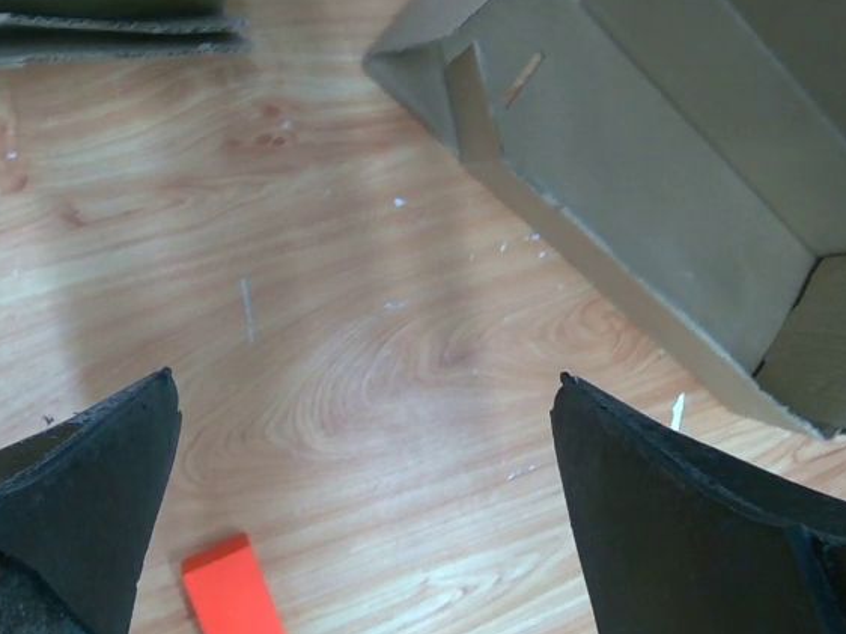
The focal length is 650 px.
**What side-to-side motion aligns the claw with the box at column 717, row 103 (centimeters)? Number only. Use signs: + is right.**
15.0

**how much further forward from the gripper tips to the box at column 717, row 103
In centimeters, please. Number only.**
16.5

